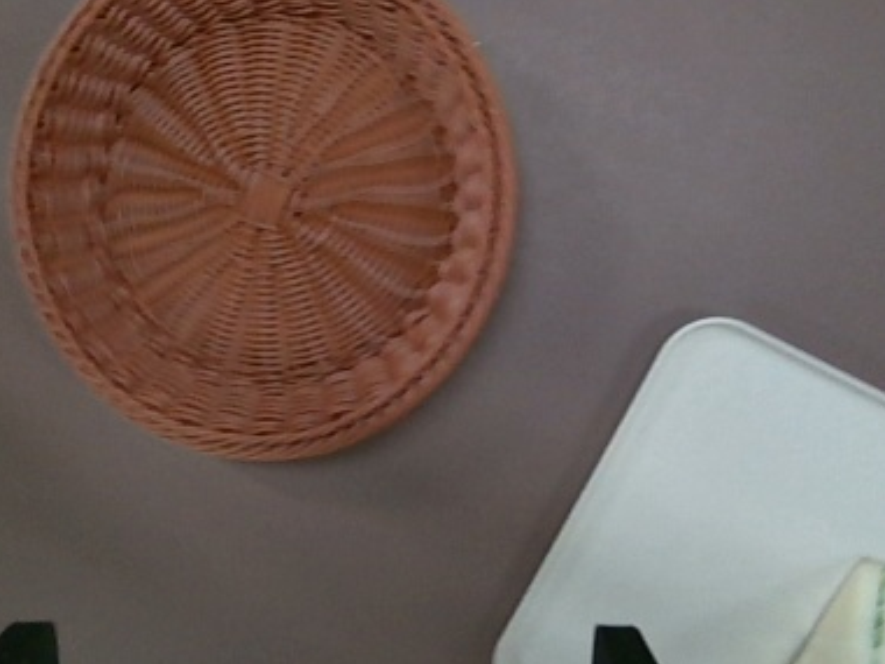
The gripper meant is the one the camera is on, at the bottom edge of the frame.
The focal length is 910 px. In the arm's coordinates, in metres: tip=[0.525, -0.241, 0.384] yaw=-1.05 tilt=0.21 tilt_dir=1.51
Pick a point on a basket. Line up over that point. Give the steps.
Basket: at (266, 192)
Where the gripper would land: (488, 399)
Offset right in the image ~ -0.128 m
Offset up in the image ~ 0.124 m
Image right, in the arm's axes = (cos(yaw), sin(yaw)) = (cos(-1.05), sin(-1.05)) = (0.498, -0.867)
Image up, in the arm's axes = (-sin(yaw), cos(yaw)) = (0.867, 0.498)
Move = offset right * image right + offset up * image up = -0.128 * (0.498, -0.867) + 0.124 * (0.867, 0.498) = (0.044, 0.173) m
Target = tip + move = (0.525, -0.241) + (0.044, 0.173) = (0.569, -0.068) m
Length of the move = sqrt(0.044**2 + 0.173**2) = 0.179 m
Already lined up (within 0.02 m)? 0.179 >= 0.02, so no
